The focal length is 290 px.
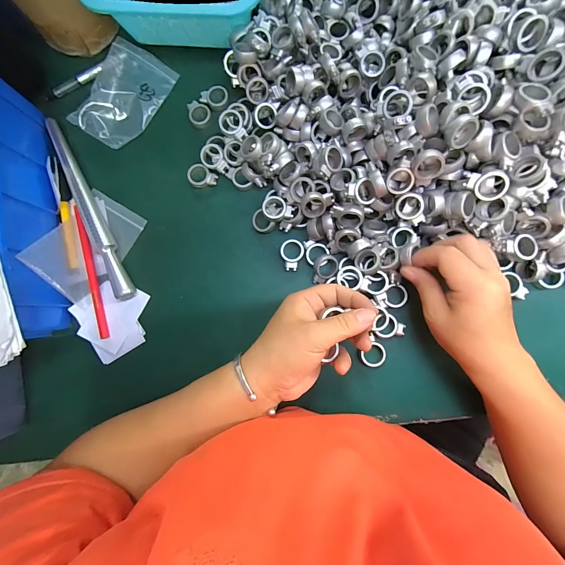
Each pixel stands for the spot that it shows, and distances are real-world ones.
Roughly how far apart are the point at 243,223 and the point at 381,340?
201 millimetres

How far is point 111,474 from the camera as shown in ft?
0.721

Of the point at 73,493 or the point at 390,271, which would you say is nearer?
the point at 73,493

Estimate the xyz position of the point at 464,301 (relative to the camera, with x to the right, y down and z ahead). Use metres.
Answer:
(0.148, 0.016, 0.234)

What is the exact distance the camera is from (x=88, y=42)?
0.346 meters

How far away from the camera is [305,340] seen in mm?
213

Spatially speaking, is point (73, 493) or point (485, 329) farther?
point (485, 329)

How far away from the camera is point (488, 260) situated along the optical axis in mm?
243

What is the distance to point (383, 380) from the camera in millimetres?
305

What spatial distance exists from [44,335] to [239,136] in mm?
315

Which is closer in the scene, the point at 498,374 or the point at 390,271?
the point at 498,374

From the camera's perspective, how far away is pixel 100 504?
0.182 meters

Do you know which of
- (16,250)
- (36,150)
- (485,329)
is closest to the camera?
(485,329)

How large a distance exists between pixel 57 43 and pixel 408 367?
1.798ft

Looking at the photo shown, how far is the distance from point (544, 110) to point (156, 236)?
389 millimetres

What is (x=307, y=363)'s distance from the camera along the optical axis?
0.217 m

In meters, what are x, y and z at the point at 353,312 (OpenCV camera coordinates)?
(0.057, 0.024, 0.233)

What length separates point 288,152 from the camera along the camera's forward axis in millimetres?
307

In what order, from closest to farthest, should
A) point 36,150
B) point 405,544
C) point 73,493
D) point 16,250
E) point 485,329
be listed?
point 405,544 → point 73,493 → point 485,329 → point 16,250 → point 36,150

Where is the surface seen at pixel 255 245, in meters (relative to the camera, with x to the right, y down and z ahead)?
(-0.031, -0.042, 0.331)

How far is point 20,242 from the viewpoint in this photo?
282 mm

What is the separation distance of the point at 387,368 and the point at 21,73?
525 mm

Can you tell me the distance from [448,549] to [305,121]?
13.86 inches
